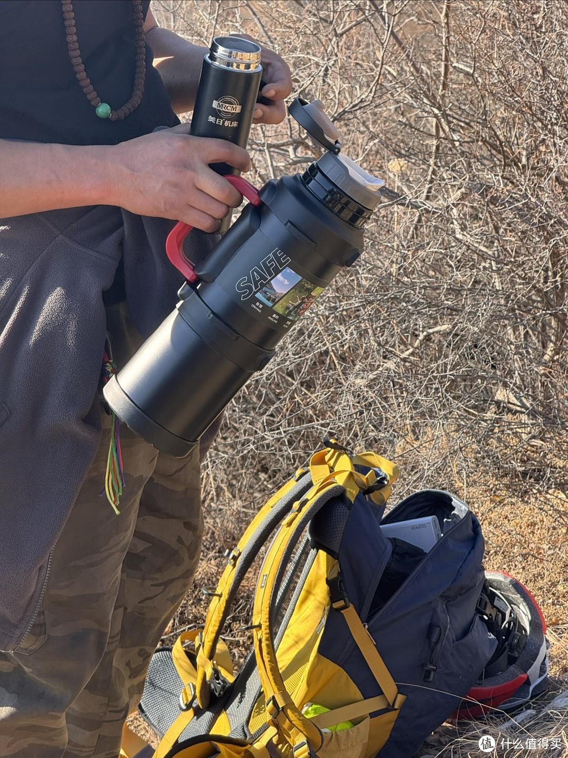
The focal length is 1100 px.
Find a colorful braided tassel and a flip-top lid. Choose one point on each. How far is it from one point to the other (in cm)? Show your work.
Colorful braided tassel: at (113, 449), depth ≈ 116.6 cm
Flip-top lid: at (316, 123), depth ≈ 106.8 cm
Offset across the image ≈ 38.6 cm
Depth offset = 116.6 − 106.8 = 9.8 cm
Total distance = √(offset across the image² + depth offset²) = √(38.6² + 9.8²) = 39.8 cm
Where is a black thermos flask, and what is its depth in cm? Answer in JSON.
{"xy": [245, 292], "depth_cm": 106.8}
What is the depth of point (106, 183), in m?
1.049
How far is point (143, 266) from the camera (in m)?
1.151
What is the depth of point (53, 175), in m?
1.036
